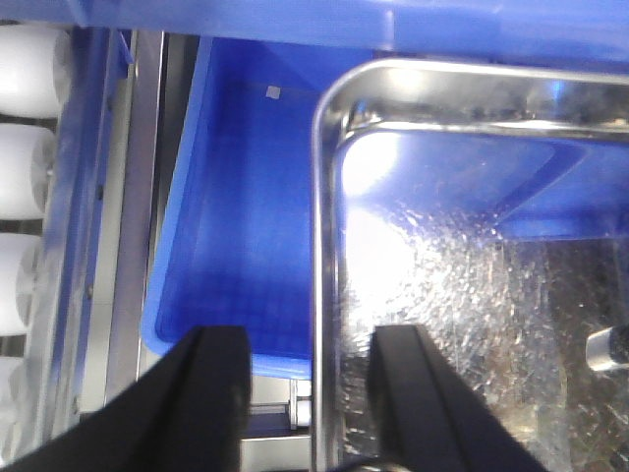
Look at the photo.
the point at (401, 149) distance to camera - 19.4 centimetres
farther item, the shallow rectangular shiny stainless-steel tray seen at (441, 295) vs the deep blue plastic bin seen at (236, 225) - The deep blue plastic bin
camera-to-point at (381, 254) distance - 19.2 centimetres
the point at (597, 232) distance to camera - 21.9 centimetres
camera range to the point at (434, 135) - 19.6 centimetres
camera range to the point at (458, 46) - 17.5 centimetres
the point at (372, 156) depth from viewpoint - 19.3 centimetres
